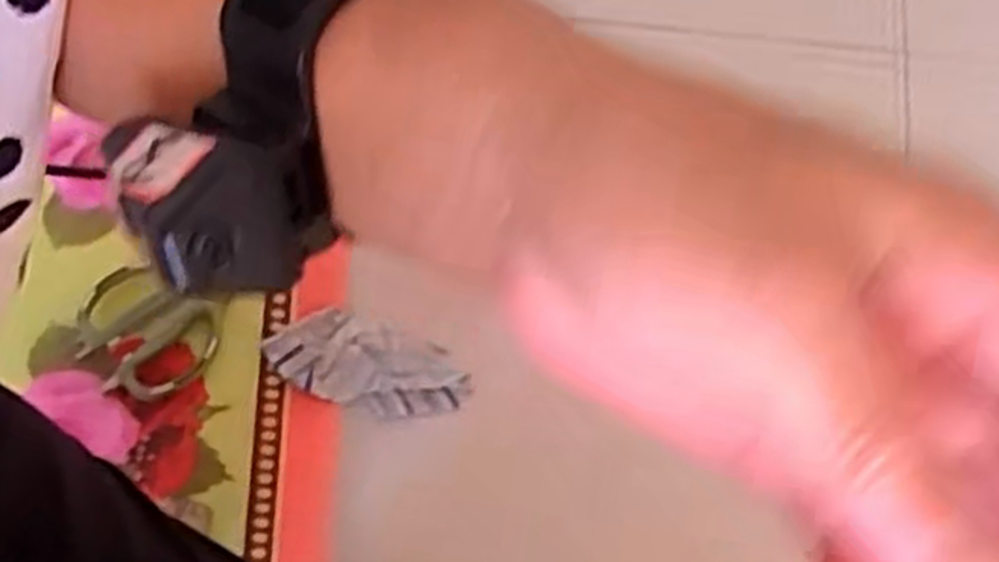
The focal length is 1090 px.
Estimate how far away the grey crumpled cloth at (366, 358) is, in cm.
79.3
